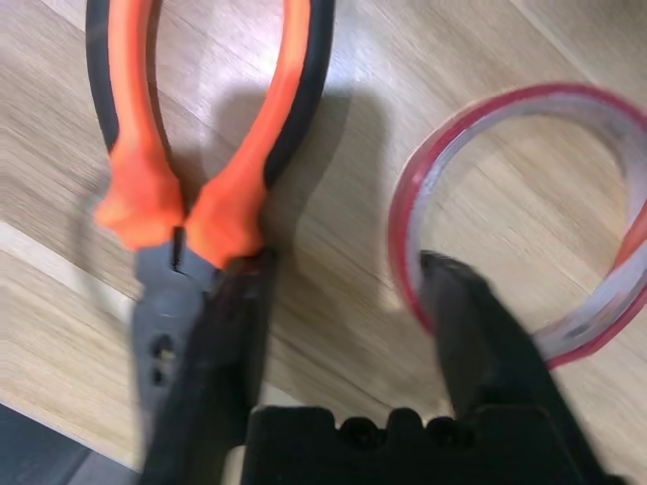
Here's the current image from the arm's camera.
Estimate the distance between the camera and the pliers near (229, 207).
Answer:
From the look of it, the pliers near (229, 207) are 10.9 cm from the camera.
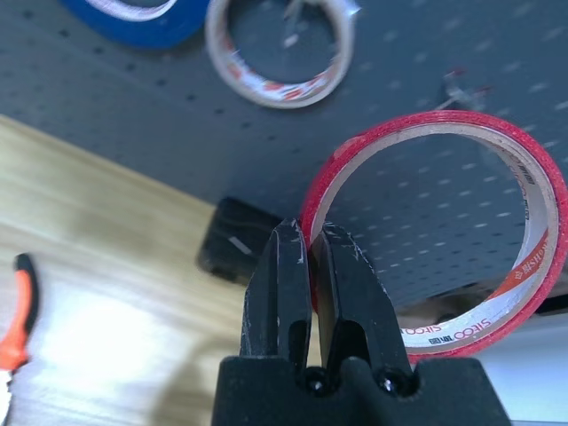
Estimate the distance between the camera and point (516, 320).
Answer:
From the look of it, point (516, 320) is 13.4 cm from the camera.
